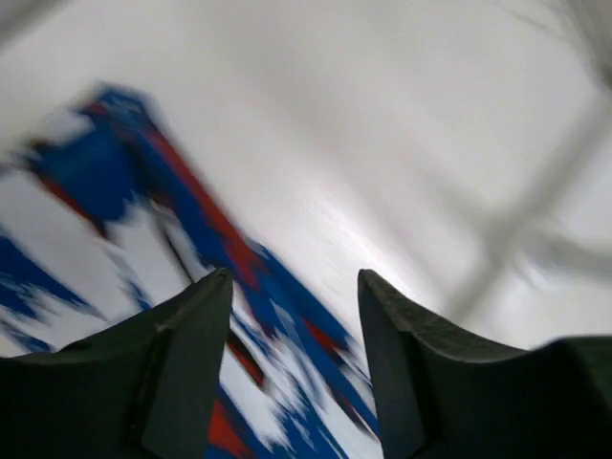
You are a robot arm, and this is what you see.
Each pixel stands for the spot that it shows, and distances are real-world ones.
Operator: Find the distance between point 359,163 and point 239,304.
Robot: About 13.4 cm.
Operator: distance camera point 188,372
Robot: About 9.6 cm.
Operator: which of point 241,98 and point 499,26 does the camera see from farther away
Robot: Point 499,26.
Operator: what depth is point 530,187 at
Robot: About 31.9 cm.
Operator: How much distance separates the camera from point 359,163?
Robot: About 27.6 cm.
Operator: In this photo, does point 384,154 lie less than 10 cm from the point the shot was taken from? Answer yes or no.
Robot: No.
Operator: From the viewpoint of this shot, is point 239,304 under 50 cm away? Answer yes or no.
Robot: Yes.
